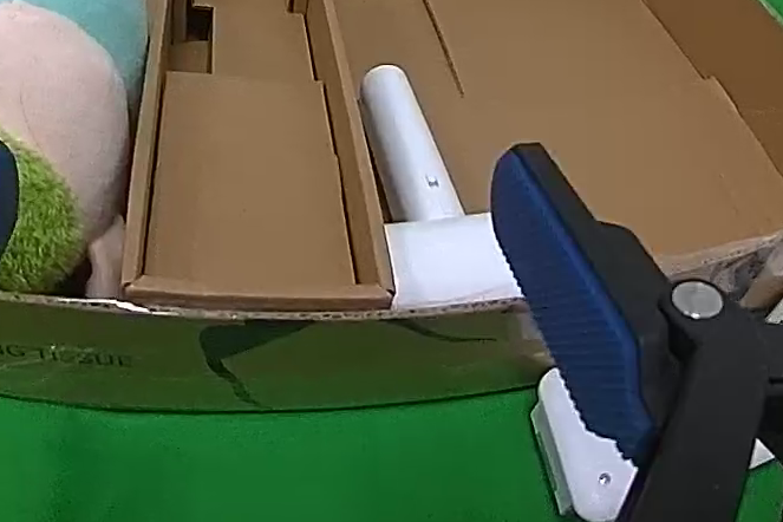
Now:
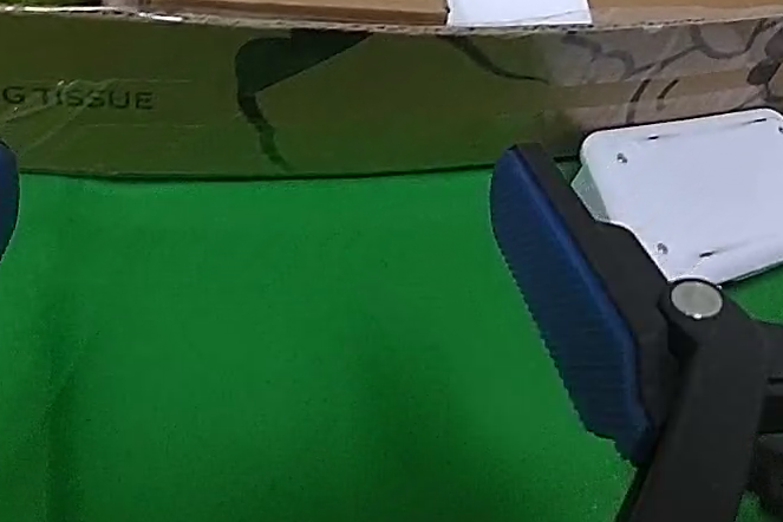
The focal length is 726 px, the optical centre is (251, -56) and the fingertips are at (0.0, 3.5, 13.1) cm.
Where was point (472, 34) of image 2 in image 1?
[414, 316]
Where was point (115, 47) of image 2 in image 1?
[95, 327]
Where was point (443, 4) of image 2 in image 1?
[389, 287]
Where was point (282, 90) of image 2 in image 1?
[246, 357]
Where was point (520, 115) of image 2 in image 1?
[475, 363]
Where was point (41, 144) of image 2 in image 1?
[41, 383]
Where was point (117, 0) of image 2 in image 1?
[104, 272]
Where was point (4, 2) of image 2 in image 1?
out of view
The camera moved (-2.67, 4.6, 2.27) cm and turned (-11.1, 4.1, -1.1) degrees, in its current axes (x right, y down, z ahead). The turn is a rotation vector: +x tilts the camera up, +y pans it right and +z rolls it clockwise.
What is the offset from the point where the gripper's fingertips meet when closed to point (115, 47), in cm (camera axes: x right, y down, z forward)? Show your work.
In image 1: (95, 327)
Lens distortion: too large to triangulate
Depth by eye ≈ 17.4 cm
Right of the camera = (x - centre x) × depth / focal length = (115 - 251) × 17.4 / 726 = -3.3 cm
Down from the camera = (y - centre y) × depth / focal length = (47 - (-56)) × 17.4 / 726 = 2.5 cm
Offset = (right, down, depth) - fingertips = (-3.3, 2.5, 17.4) - (0.0, 3.5, 13.1) = (-3.3, -1.0, 4.3) cm
Would closing now pinch that exact spot? no
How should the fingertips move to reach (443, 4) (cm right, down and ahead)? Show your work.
In image 1: (389, 287)
Lens distortion: too large to triangulate
Depth by eye ≈ 19.0 cm
Right of the camera = (x - centre x) × depth / focal length = (443 - 251) × 19.0 / 726 = 5.0 cm
Down from the camera = (y - centre y) × depth / focal length = (4 - (-56)) × 19.0 / 726 = 1.6 cm
Offset = (right, down, depth) - fingertips = (5.0, 1.6, 19.0) - (0.0, 3.5, 13.1) = (5.0, -1.9, 5.9) cm
Would closing now pinch that exact spot? no
